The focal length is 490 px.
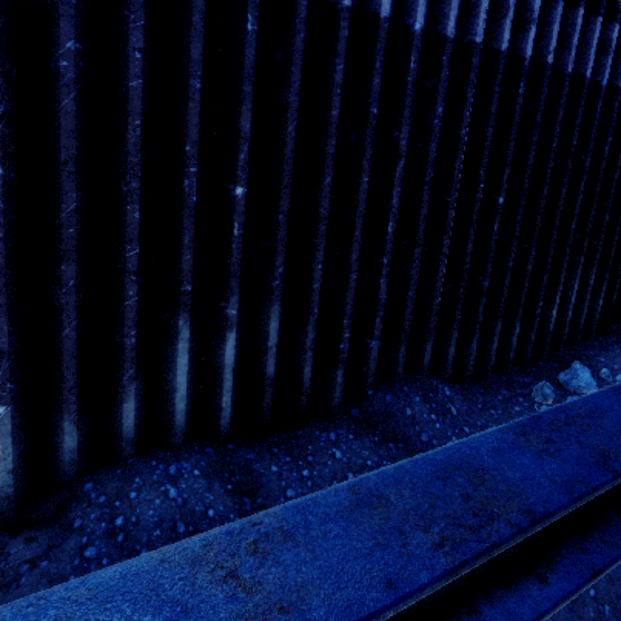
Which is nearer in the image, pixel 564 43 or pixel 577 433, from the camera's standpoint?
pixel 577 433

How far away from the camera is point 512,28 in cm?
599

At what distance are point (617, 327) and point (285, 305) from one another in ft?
25.4

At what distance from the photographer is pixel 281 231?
5423 millimetres

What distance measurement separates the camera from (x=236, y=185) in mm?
4999

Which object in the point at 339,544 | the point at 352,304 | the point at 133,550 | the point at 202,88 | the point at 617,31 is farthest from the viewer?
the point at 617,31

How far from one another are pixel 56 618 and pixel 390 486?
711 mm

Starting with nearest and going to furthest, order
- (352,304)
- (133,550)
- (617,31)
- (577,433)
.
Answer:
(577,433) → (133,550) → (352,304) → (617,31)

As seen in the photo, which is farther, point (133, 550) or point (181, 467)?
point (181, 467)

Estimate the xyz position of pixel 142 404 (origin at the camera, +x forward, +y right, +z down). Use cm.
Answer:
(555, -168, 91)

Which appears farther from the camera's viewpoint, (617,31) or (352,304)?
(617,31)

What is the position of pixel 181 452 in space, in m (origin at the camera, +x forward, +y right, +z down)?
(5.75, -1.32, 1.45)

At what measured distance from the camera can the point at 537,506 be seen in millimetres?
1261

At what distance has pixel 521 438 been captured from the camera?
60.0 inches

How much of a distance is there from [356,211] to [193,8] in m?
2.70

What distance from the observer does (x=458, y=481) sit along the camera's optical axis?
133 cm

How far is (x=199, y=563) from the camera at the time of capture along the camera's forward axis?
1.09 metres

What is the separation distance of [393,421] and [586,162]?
17.4ft

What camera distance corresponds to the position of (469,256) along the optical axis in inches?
274

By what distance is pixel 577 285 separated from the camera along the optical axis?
28.2 ft

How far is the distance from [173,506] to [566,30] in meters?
7.90

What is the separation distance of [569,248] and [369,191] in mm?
4457

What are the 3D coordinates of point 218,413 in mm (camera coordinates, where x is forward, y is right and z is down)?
(5967, -994, 1109)
